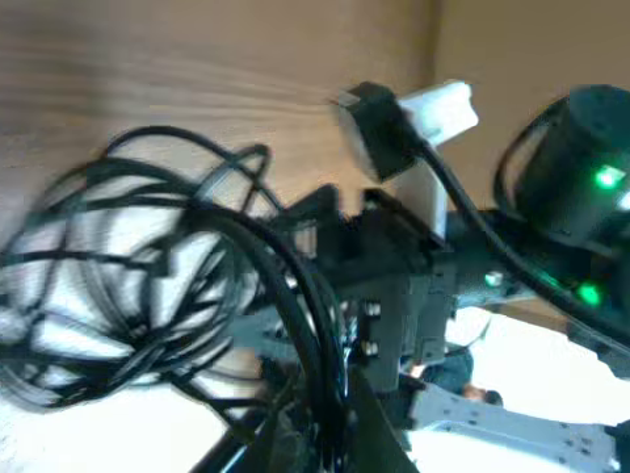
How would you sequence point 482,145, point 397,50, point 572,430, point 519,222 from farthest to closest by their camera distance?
point 482,145, point 397,50, point 572,430, point 519,222

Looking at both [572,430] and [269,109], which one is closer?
[269,109]

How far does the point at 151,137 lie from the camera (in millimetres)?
272

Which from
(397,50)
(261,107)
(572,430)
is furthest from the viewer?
(397,50)

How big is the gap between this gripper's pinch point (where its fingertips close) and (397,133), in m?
0.12

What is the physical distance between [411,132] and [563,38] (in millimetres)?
773

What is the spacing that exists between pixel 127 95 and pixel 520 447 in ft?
1.50

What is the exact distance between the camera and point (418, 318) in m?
0.19

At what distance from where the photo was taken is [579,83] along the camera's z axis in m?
0.75

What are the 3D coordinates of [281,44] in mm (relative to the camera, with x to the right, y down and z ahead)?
(-29, -168, 374)

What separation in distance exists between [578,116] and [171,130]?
0.764 ft

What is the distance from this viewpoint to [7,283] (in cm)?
21.4

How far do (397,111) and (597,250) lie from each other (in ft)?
0.40

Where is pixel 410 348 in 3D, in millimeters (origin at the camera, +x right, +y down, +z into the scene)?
(44, 51, 193)

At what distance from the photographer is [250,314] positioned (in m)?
0.18

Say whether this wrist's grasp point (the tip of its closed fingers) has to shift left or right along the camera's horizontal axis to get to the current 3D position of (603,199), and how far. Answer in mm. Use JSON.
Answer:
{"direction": "right", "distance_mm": 123}

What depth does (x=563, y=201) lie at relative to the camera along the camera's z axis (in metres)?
0.19

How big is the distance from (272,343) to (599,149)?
0.16 meters

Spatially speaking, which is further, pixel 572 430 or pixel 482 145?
pixel 482 145

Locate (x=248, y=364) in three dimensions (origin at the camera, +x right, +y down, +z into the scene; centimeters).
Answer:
(-6.9, 13.5, 45.4)

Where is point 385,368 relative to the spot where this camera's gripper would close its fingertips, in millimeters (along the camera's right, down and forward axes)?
(27, 25, 95)

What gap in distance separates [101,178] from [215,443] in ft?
0.98

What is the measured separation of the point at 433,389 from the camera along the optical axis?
483 mm

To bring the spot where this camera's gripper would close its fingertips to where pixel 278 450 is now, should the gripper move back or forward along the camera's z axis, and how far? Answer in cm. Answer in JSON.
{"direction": "back", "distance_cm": 3.5}

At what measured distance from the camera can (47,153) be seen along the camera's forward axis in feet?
0.72

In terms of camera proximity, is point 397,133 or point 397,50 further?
point 397,50

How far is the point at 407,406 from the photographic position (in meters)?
0.47
